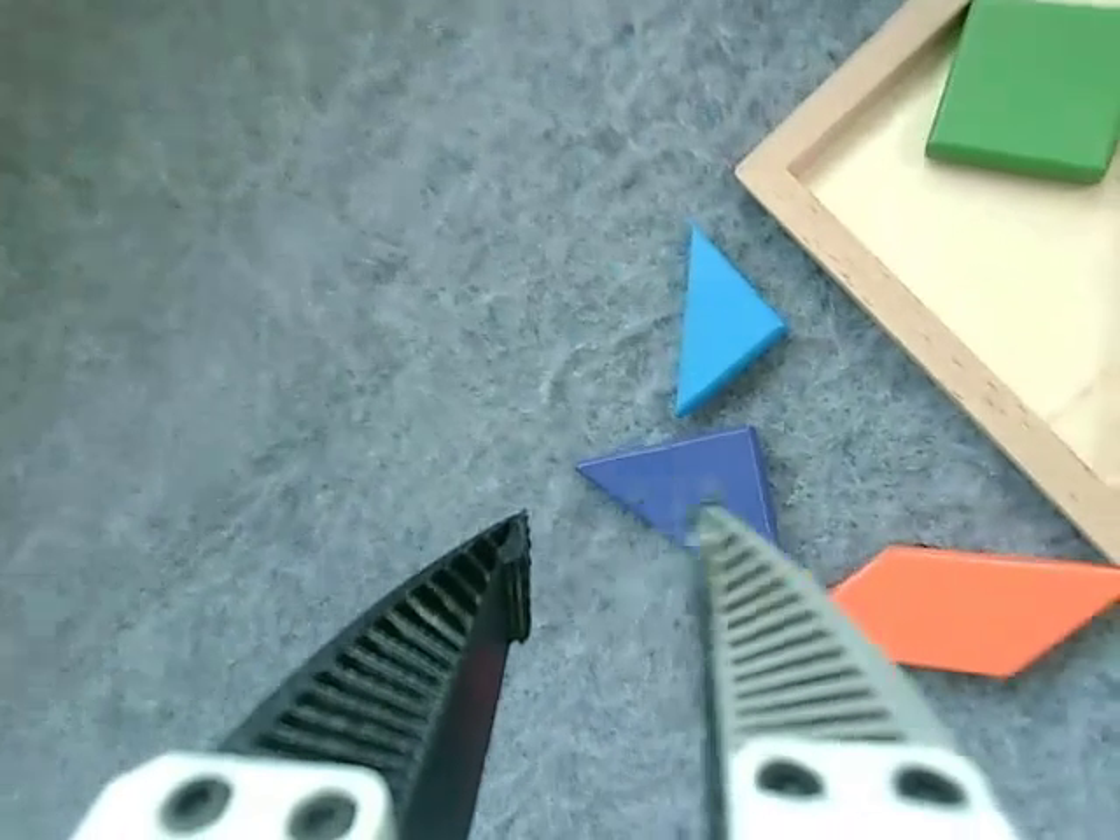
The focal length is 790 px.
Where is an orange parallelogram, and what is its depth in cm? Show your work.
Pixel: (979, 606)
Endpoints: (967, 673), (978, 553)
Size in pixels = √((978 - 967)² + (673 - 553)²) = 121 px
Physical size ≈ 2.6 cm
Depth = focal length × physical size / size in pixels = 790 × 2.6 / 121 = 17.0 cm
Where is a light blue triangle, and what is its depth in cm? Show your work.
Pixel: (721, 326)
Endpoints: (683, 320), (786, 330)
Size in pixels = √((786 - 683)² + (330 - 320)²) = 103 px
Physical size ≈ 2.5 cm
Depth = focal length × physical size / size in pixels = 790 × 2.5 / 103 = 19.2 cm
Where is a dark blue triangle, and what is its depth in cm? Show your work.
Pixel: (692, 478)
Endpoints: (666, 444), (685, 538)
Size in pixels = √((685 - 666)² + (538 - 444)²) = 96 px
Physical size ≈ 2.4 cm
Depth = focal length × physical size / size in pixels = 790 × 2.4 / 96 = 19.8 cm
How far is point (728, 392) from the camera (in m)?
0.201
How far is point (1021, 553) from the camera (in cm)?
17.5
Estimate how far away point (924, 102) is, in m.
0.183
